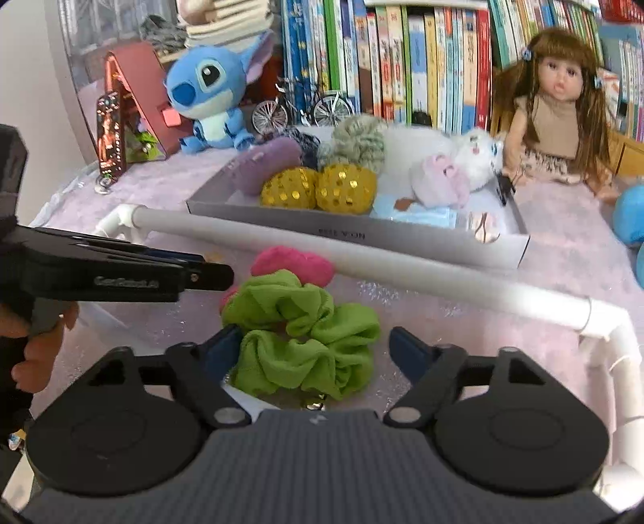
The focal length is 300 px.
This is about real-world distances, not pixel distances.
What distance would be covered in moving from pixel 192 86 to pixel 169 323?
0.357 m

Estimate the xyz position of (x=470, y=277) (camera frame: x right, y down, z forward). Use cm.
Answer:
(8.7, 1.2, 15.8)

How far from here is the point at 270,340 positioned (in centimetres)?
12.3

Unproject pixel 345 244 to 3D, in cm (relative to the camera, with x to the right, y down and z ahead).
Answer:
(1.6, -0.8, 18.6)

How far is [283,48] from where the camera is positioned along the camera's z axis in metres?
0.440

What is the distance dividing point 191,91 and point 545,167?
518 mm

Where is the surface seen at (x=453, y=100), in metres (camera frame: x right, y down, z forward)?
(0.234, -0.272, 0.432)

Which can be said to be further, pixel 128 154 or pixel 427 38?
pixel 128 154

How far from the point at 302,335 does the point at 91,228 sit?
38.2 centimetres

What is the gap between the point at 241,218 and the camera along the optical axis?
0.829 ft

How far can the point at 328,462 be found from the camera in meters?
0.043

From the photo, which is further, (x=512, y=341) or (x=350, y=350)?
(x=512, y=341)

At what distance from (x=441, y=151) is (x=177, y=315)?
0.290 metres

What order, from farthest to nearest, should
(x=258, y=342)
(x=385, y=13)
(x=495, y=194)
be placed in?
1. (x=385, y=13)
2. (x=495, y=194)
3. (x=258, y=342)

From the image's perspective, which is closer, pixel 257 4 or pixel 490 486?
pixel 490 486

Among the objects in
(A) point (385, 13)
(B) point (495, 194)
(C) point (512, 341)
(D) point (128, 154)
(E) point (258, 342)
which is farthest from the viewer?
(D) point (128, 154)

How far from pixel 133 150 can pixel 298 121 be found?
343mm

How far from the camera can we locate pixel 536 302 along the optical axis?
0.140 metres

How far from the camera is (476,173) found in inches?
10.33

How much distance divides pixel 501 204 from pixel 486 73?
0.892 feet

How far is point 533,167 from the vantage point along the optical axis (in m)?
0.307

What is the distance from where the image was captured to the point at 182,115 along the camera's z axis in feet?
1.412

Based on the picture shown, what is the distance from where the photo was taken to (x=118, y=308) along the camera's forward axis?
22.2 cm
